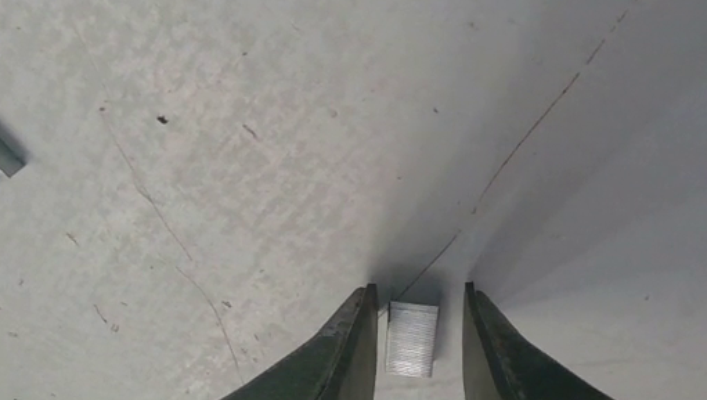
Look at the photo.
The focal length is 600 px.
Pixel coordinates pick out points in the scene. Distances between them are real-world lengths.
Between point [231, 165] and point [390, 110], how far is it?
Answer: roughly 3.9 cm
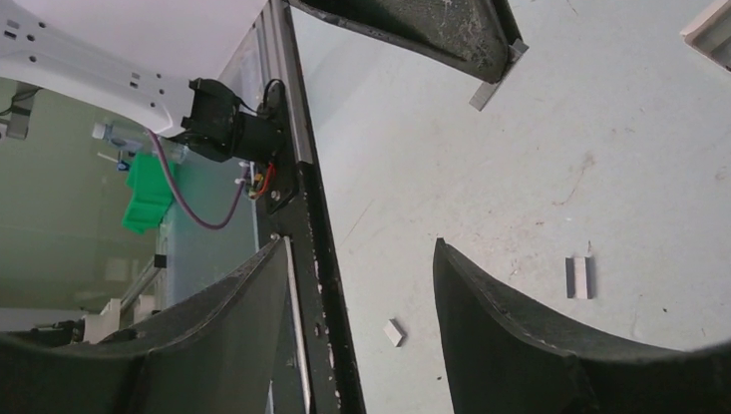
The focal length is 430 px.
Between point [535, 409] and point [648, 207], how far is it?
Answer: roughly 23.7 cm
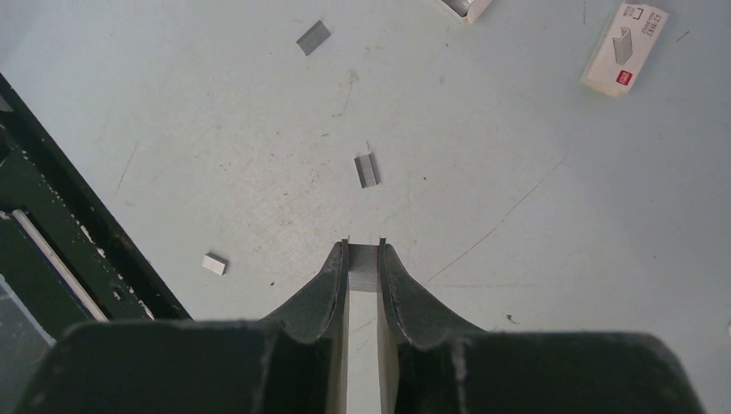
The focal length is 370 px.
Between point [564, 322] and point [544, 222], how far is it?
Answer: roughly 8.5 cm
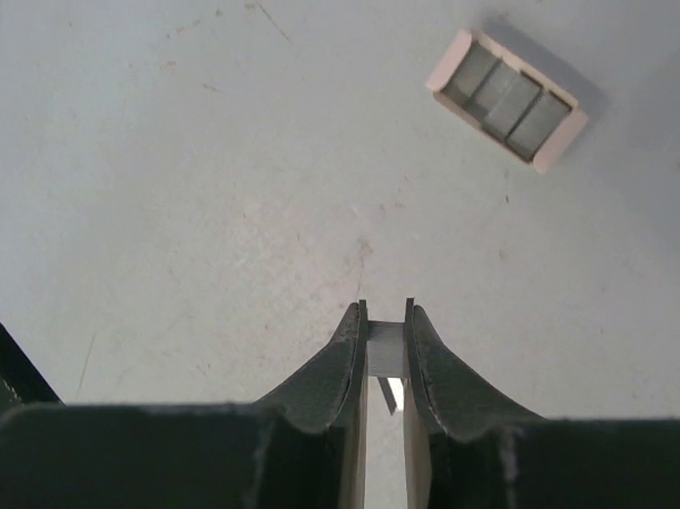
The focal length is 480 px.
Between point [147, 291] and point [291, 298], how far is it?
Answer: roughly 10.5 cm
